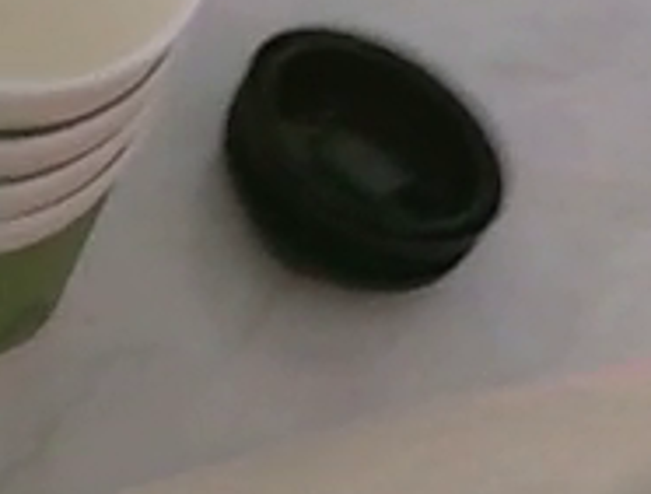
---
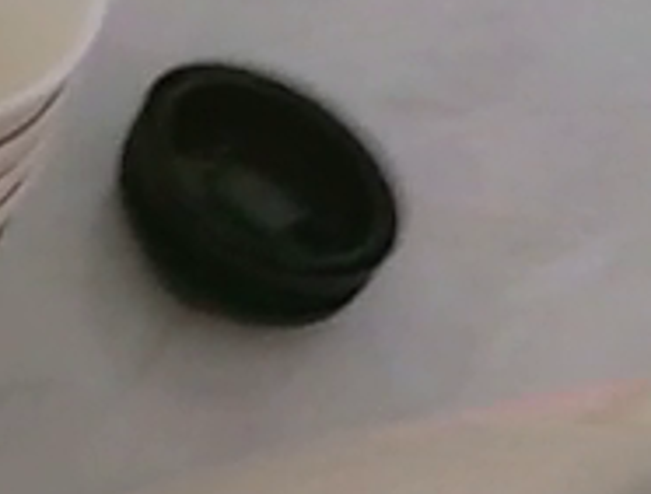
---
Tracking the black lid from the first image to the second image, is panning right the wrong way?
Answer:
yes
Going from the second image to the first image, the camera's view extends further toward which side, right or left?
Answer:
left
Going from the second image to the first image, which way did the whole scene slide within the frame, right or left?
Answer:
right
